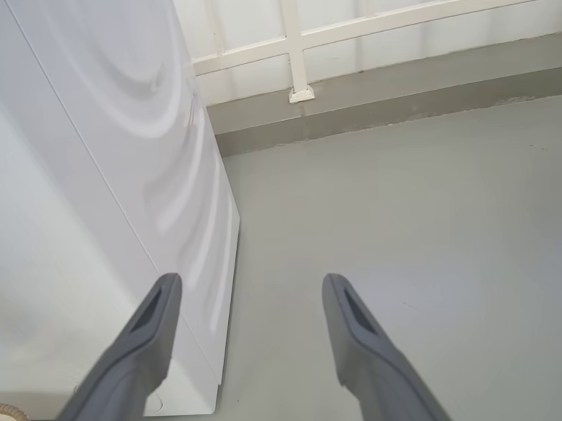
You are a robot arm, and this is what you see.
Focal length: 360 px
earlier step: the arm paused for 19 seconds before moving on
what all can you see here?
a white boxy appliance with wavy side panels, a white railing, a grey floor with a raised ledge, and two grey gripper fingers.
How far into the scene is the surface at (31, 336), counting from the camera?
~31.2 centimeters
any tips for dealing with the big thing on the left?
don't try to grip or lift it, just keep the fingers clear so they don't scratch or dent its side.
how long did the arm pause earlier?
19 seconds
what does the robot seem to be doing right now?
it's hard to say, the gripper is just open with nothing held, maybe moving into position.
